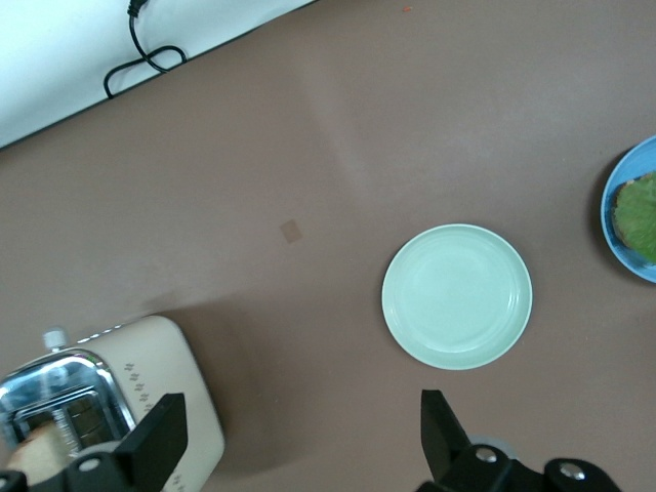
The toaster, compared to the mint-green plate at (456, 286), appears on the left side in the image.
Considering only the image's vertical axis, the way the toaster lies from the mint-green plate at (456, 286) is down.
